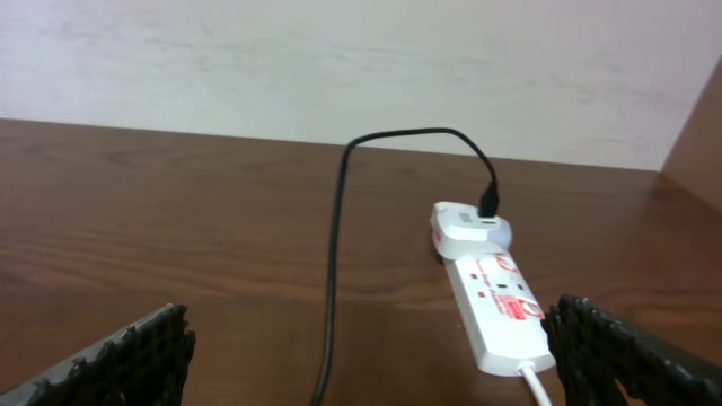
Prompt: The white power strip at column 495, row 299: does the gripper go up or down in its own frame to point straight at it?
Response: Down

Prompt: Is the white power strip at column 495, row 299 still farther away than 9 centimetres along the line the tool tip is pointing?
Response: Yes

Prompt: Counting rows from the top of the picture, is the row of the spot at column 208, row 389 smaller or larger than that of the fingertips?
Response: Larger

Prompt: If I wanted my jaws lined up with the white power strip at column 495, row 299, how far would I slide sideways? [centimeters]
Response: Right by 11.4 centimetres

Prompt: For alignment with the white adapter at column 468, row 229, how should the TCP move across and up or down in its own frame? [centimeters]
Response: Right by 10.0 centimetres / down by 9.1 centimetres

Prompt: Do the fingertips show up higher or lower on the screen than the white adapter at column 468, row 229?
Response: Lower

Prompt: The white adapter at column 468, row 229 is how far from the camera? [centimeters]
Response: 33.4 centimetres

